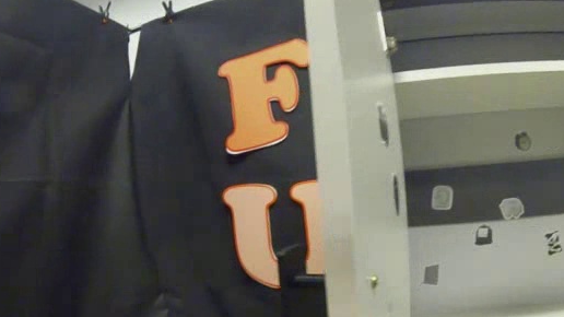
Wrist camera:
what depth is pixel 161,27 at
(Unit: cm)
Answer: 80.3 centimetres
In terms of depth, which comes first from the camera: pixel 261,22 or pixel 122,109?
Answer: Pixel 261,22
Depth of pixel 234,25 from the viewer? (Unit: cm)
Answer: 69.8 centimetres
Please verify whether the lens is less than 30 centimetres from pixel 249,46.
Answer: No
